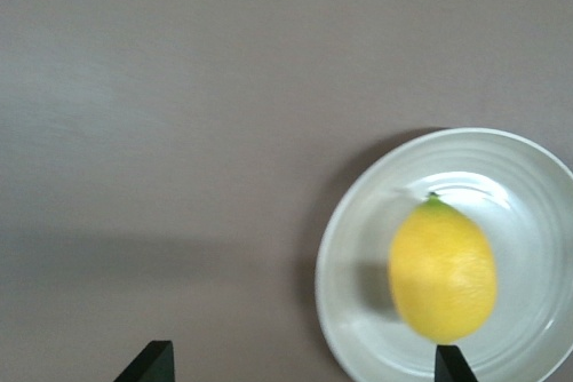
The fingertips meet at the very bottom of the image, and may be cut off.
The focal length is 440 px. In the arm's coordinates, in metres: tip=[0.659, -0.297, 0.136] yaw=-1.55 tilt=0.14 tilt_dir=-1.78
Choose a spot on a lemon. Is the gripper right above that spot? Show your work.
Lemon: pixel (442, 278)
Going straight down, the gripper lands at: (290, 268)
Error right in the image ≈ 0.080 m
Error up in the image ≈ 0.007 m (as if seen from straight overhead; perspective puts the point's pixel below the landing spot)
Image right, in the arm's axes = (cos(yaw), sin(yaw)) = (cos(-1.55), sin(-1.55)) = (0.021, -1.000)
Image up, in the arm's axes = (-sin(yaw), cos(yaw)) = (1.000, 0.021)
Move = error right × image right + error up × image up = 0.080 × (0.021, -1.000) + 0.007 × (1.000, 0.021) = (0.009, -0.080) m
Target = tip + move = (0.659, -0.297) + (0.009, -0.080) = (0.668, -0.377) m
Length of the move = √(0.009² + (-0.080)²) = 0.081 m
Lined up (within 0.02 m)? 0.081 ≥ 0.02, so no
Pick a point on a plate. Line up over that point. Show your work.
Plate: pixel (528, 204)
Going straight down, the gripper lands at: (290, 268)
Error right in the image ≈ 0.160 m
Error up in the image ≈ 0.039 m
Image right, in the arm's axes = (cos(yaw), sin(yaw)) = (cos(-1.55), sin(-1.55)) = (0.021, -1.000)
Image up, in the arm's axes = (-sin(yaw), cos(yaw)) = (1.000, 0.021)
Move = error right × image right + error up × image up = 0.160 × (0.021, -1.000) + 0.039 × (1.000, 0.021) = (0.042, -0.159) m
Target = tip + move = (0.659, -0.297) + (0.042, -0.159) = (0.701, -0.456) m
Length of the move = √(0.042² + (-0.159)²) = 0.164 m
Lined up already (within 0.02 m)? 0.164 ≥ 0.02, so no
